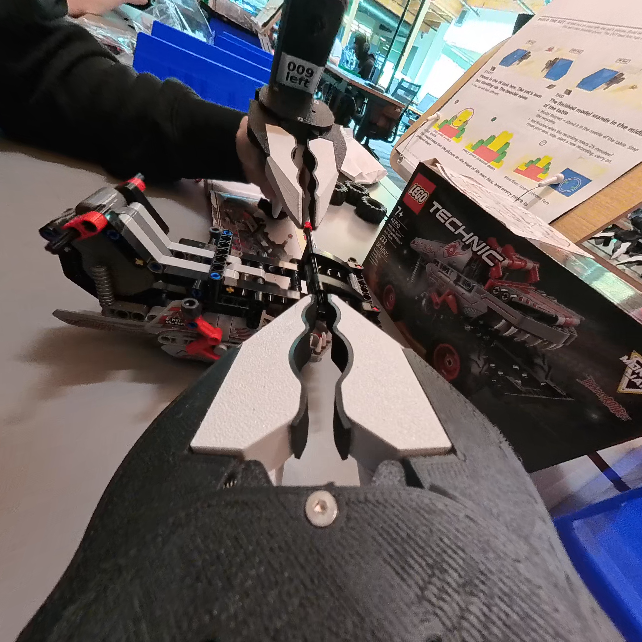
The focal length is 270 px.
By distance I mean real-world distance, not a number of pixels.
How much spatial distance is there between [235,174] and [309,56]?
0.138m

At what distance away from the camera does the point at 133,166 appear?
299 mm

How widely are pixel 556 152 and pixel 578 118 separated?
0.137 feet

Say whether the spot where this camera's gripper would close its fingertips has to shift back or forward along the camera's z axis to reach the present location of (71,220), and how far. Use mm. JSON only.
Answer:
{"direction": "back", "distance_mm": 27}

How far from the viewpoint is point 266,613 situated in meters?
0.039

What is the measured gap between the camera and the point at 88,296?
0.199 m

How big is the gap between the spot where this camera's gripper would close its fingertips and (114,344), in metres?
0.146

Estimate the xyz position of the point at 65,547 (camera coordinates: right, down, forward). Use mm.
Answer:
(-111, 98, 116)

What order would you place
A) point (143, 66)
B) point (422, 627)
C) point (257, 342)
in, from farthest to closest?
point (143, 66) > point (257, 342) > point (422, 627)

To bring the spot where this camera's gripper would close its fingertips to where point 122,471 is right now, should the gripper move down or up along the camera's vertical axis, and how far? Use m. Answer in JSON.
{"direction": "down", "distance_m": 0.047}

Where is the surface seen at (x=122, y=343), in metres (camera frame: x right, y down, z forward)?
(-0.136, 0.016, 0.185)

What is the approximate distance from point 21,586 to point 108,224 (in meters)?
0.154

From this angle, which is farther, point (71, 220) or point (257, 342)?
point (71, 220)

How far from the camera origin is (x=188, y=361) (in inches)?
7.60

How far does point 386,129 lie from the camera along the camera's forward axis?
3.326m

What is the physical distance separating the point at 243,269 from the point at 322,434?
0.412 feet

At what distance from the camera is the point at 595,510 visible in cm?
14.7

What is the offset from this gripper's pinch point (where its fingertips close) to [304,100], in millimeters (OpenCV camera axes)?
(-16, -200, 109)

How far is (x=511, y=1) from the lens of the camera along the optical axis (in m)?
4.484

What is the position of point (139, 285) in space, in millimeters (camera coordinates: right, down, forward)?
(-104, -20, 154)

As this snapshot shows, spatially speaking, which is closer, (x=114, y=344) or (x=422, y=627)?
(x=422, y=627)

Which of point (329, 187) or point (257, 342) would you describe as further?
point (329, 187)

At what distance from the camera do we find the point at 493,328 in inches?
8.52

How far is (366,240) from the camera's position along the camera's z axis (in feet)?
1.438

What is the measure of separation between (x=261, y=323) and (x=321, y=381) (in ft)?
0.269

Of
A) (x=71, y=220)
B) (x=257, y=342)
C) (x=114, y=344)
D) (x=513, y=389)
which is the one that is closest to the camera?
(x=257, y=342)

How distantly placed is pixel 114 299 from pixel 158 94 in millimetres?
253
